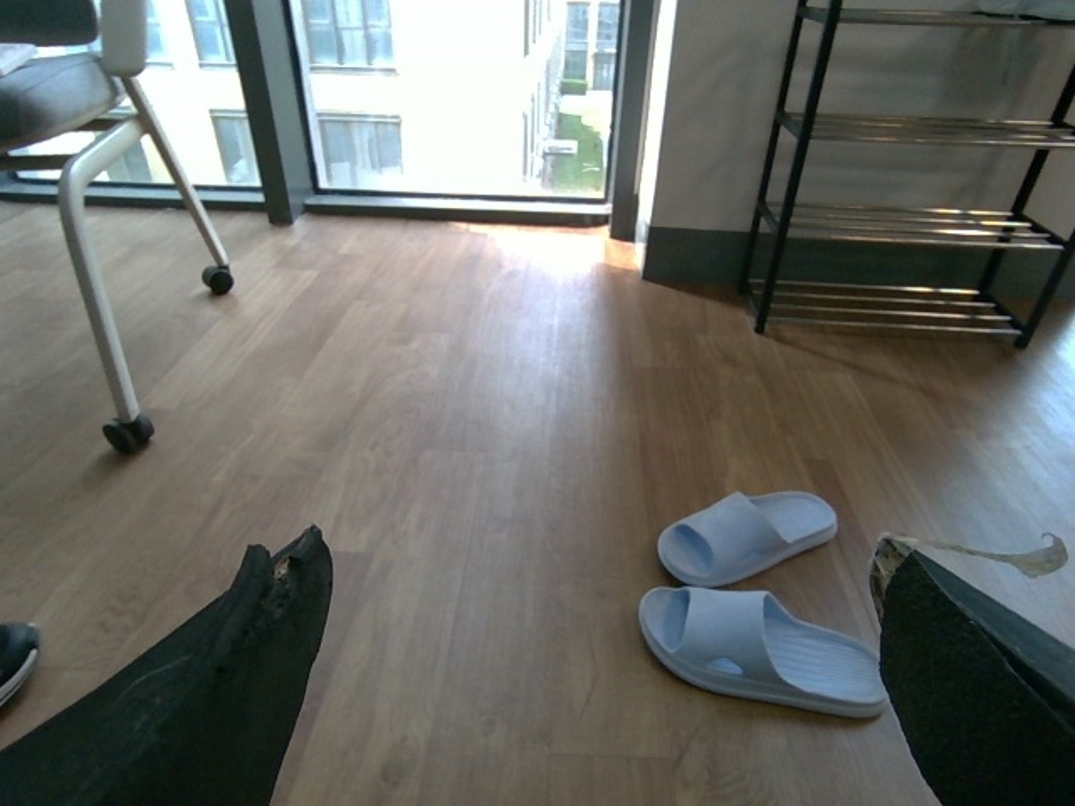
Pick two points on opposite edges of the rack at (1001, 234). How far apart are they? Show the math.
Physical size ≈ 51.1 cm
Opposite edges: (764, 165), (1039, 179)
Size in pixels = sqrt((1039 - 764)^2 + (179 - 165)^2) = 275 px
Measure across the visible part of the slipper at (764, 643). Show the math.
Physical size ≈ 10.3 cm
Opposite edges: (754, 700), (774, 597)
Size in pixels = sqrt((774 - 754)^2 + (700 - 597)^2) = 105 px
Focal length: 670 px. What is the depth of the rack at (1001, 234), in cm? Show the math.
Distance = focal length * physical size / size in pixels = 670 * 51.1 / 275 = 124.5 cm
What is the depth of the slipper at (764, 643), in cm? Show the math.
Distance = focal length * physical size / size in pixels = 670 * 10.3 / 105 = 65.7 cm
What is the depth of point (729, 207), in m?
1.336
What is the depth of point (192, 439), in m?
0.960
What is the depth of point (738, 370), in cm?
112.2
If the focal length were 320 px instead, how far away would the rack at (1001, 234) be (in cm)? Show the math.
Distance = focal length * physical size / size in pixels = 320 * 51.1 / 275 = 59.5 cm
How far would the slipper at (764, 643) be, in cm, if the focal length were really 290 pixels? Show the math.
Distance = focal length * physical size / size in pixels = 290 * 10.3 / 105 = 28.4 cm
